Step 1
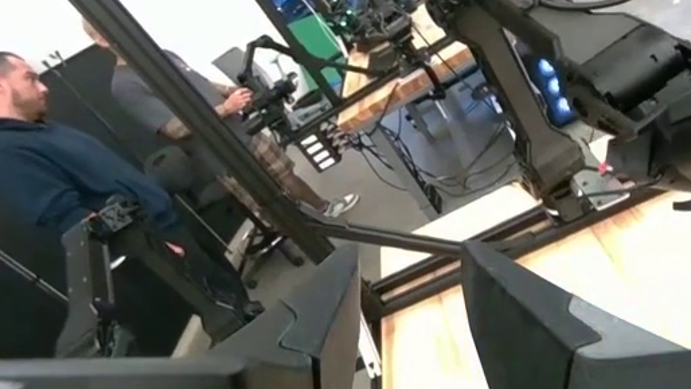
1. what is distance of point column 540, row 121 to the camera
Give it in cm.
55.0 cm
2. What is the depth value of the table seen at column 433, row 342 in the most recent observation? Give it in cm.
66.2 cm
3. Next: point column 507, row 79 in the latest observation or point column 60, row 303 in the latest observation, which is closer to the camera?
point column 507, row 79 in the latest observation
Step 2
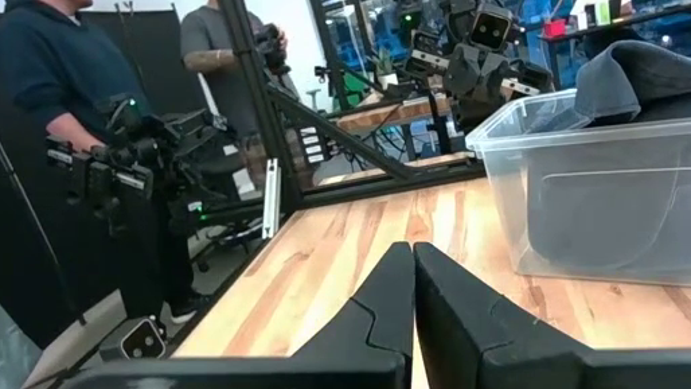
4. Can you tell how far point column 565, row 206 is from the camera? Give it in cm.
36.9 cm
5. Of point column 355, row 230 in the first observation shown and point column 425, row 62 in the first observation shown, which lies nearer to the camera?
point column 355, row 230 in the first observation shown
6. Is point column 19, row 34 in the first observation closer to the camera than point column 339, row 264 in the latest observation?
no
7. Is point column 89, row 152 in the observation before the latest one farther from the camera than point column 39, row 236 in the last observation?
no
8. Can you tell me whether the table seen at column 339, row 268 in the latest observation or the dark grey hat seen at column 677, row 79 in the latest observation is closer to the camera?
the dark grey hat
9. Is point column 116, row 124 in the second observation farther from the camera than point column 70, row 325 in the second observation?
no
